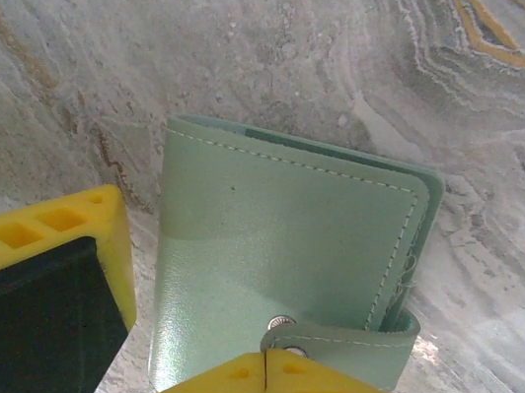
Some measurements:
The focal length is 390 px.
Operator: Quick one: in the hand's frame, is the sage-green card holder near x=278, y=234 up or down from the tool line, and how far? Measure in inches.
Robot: 0.9 up
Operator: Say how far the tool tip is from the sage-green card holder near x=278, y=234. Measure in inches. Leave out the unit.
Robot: 1.4
